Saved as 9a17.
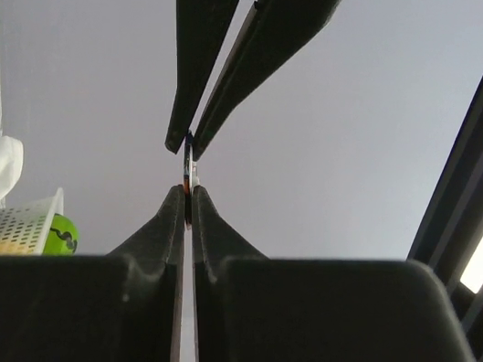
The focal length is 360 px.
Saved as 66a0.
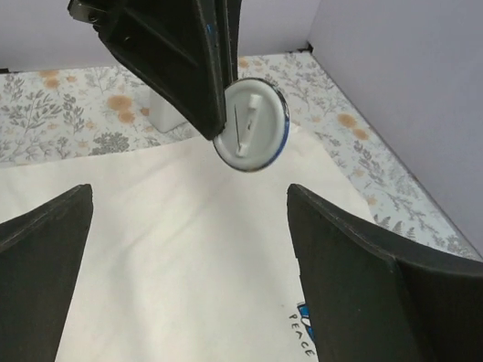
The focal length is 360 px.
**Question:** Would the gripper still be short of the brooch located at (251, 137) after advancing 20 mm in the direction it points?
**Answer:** yep

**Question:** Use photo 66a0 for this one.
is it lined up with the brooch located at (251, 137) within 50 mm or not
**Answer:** yep

